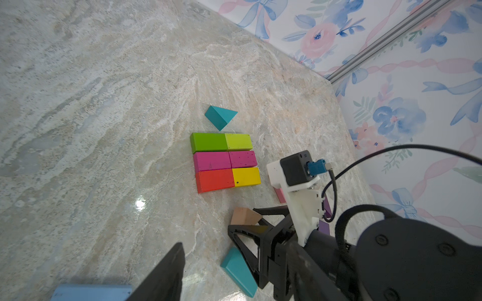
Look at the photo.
Centering the claw on the teal block seen at (220, 116) means moving it 3.0 centimeters left and 0.8 centimeters up.
Laterally, the pink block seen at (208, 160) lies away from the gripper tips by 4.6 centimeters left.
